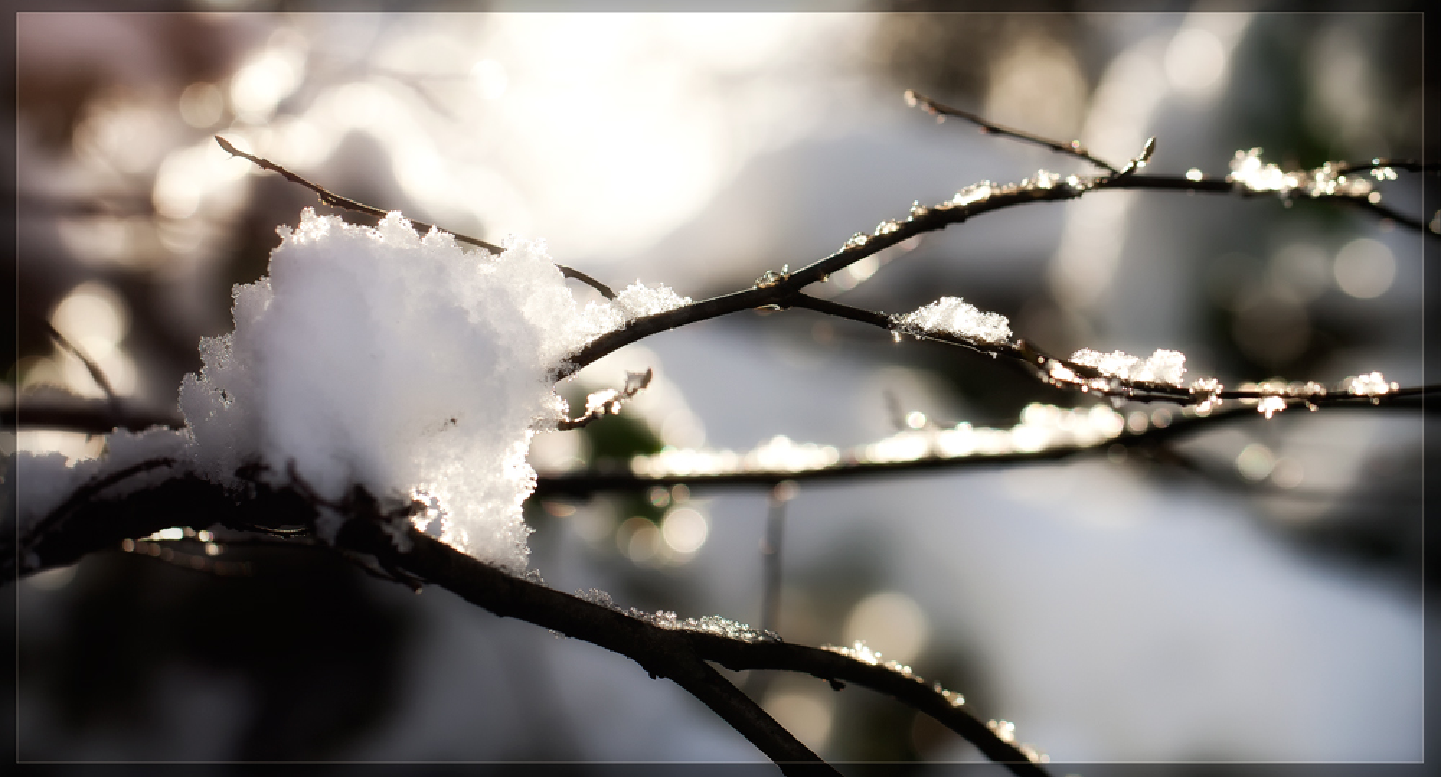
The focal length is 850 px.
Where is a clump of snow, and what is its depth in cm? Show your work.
Position in the image: (396, 374)
Edges: (185, 382), (682, 300)
Size in pixels = sqrt((682 - 185)^2 + (382 - 300)^2) = 504 px
Physical size ≈ 9.5 cm
Depth = focal length * physical size / size in pixels = 850 * 9.5 / 504 = 16.0 cm
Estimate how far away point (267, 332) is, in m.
0.155
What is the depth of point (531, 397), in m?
0.165
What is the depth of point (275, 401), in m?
0.151
